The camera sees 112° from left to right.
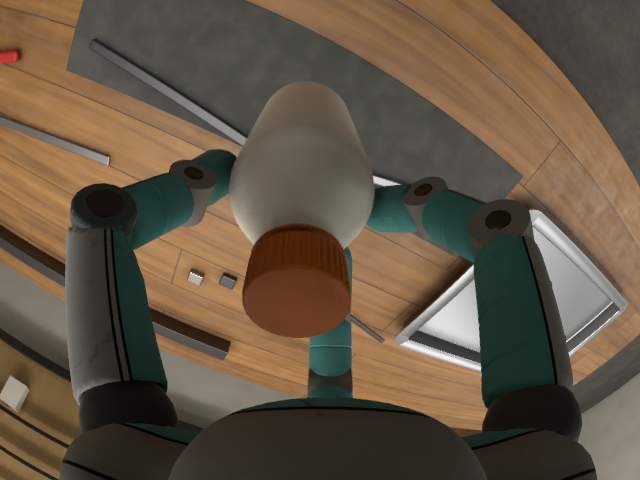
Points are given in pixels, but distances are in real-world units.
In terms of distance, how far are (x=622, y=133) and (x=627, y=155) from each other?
0.543 ft

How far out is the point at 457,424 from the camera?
48.01 inches

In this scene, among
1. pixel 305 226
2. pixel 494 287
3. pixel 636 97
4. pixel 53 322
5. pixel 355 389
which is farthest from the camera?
pixel 53 322

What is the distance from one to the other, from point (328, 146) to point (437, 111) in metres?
0.43

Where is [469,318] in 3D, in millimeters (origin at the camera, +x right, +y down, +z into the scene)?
(378, 198, 752)

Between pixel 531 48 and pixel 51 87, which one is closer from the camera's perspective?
pixel 531 48

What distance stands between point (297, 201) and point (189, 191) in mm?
40

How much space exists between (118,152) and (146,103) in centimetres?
12.3

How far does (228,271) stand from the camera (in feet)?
2.26

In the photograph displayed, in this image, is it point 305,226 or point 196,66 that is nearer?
point 305,226

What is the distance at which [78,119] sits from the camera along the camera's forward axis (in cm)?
47.8

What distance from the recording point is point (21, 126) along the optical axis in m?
0.47

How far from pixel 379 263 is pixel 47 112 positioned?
0.76m

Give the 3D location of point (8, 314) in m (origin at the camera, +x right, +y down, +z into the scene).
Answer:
(-2.192, 0.524, 1.514)

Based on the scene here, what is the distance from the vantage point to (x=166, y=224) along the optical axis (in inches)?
4.14

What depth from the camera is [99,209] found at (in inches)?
3.14

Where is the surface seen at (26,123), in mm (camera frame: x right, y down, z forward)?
(-632, -251, 471)

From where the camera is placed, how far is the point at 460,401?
1.06 metres

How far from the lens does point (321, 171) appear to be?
0.379 ft

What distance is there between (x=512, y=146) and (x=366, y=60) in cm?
29.6

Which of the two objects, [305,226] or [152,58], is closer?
[305,226]

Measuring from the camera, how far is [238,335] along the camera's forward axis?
828 mm

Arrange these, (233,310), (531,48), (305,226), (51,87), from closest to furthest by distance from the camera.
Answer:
(305,226) → (531,48) → (51,87) → (233,310)
